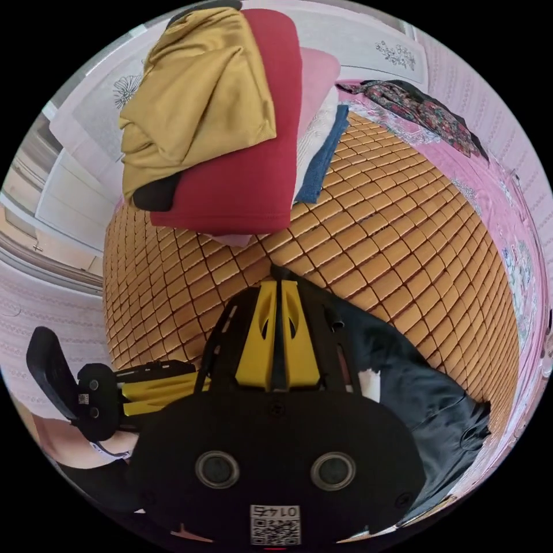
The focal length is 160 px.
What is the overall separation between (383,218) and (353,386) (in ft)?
0.84

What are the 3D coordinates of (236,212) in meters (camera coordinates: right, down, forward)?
(-0.053, -0.090, 0.191)

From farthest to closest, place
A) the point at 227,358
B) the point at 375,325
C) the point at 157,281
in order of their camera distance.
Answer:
the point at 157,281, the point at 375,325, the point at 227,358

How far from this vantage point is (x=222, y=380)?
5.6 cm

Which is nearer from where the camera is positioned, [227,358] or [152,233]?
[227,358]

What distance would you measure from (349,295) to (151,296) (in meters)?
0.37

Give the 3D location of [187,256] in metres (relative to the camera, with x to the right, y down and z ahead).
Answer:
(-0.171, -0.050, 0.278)

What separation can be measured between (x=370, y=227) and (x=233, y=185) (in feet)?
0.66

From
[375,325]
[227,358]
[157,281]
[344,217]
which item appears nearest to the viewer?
[227,358]

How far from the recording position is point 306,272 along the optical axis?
0.22 metres

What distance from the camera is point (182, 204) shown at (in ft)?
0.63

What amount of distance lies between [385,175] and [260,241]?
0.28 m

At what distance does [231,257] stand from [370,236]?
21.7 cm

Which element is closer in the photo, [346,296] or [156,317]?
[346,296]

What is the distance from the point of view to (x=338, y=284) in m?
0.21

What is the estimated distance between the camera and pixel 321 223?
0.766 feet

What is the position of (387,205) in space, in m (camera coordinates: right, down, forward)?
(0.185, -0.129, 0.217)

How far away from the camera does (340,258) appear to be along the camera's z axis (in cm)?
21.6

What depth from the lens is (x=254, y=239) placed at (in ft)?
0.82

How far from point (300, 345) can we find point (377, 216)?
247 millimetres

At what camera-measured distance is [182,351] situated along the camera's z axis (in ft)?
0.77

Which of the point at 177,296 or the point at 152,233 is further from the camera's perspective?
the point at 152,233

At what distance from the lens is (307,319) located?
8.5 centimetres
